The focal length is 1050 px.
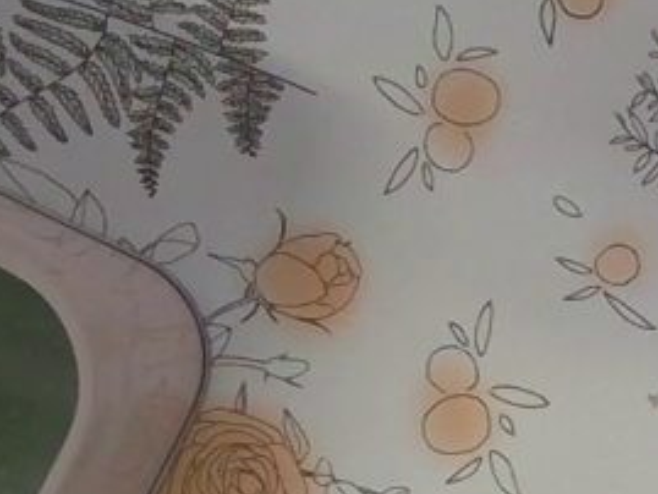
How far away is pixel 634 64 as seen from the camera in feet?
0.64

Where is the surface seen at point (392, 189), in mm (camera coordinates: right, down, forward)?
(13, -11, 201)

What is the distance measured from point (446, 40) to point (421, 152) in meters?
0.02

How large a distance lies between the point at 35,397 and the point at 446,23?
0.10m

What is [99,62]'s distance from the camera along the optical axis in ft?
0.69

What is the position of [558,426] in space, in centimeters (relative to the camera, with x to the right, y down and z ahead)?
(4.3, 3.4, 19.4)

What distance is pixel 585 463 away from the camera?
19.3 centimetres

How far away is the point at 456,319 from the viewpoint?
0.20m

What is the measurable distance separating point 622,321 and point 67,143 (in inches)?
4.24

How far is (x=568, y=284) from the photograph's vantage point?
0.20 m

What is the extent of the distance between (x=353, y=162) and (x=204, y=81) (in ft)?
0.10

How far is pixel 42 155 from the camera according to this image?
21.0 cm

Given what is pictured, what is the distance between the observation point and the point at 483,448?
0.642 ft

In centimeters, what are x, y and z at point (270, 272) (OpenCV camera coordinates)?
(-1.0, 0.5, 20.3)

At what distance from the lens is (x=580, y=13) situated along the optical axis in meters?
0.20

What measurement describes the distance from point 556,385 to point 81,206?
0.305ft

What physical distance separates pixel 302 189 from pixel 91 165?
0.04 meters

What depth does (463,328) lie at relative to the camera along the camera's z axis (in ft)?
0.65
